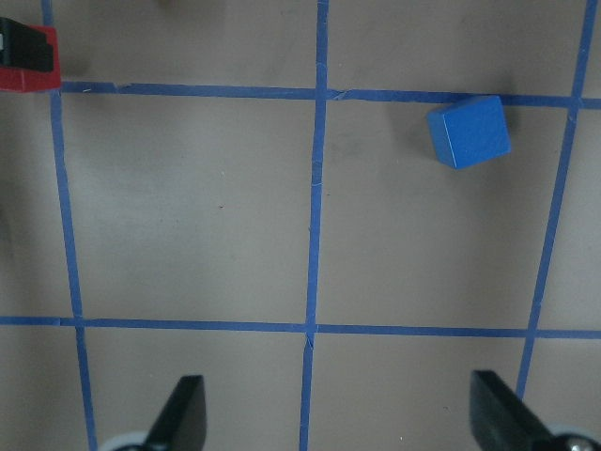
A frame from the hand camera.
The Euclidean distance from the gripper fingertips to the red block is 35.6 cm.
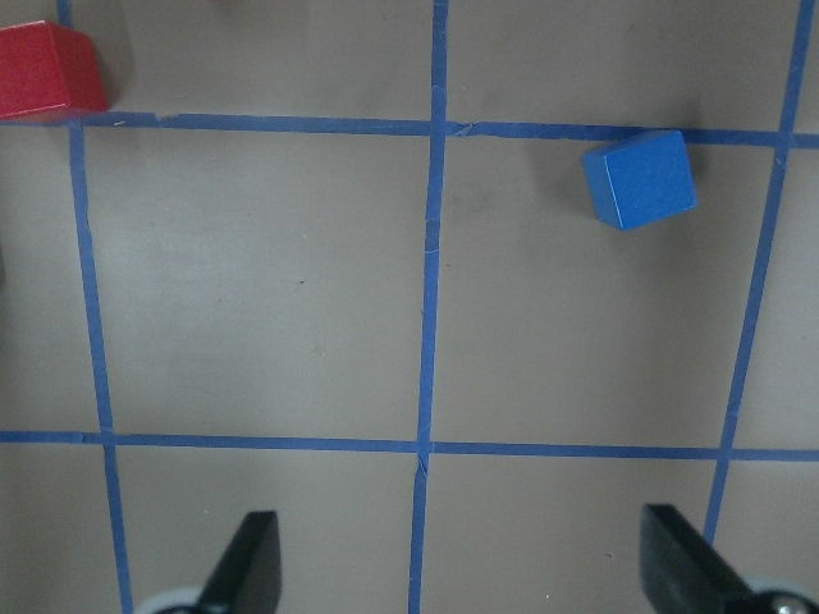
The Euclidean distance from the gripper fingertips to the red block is 35.2 cm.
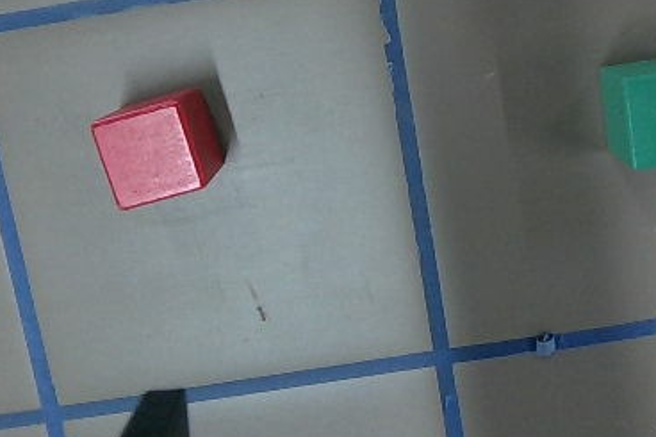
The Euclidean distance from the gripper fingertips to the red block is 29.4 cm.
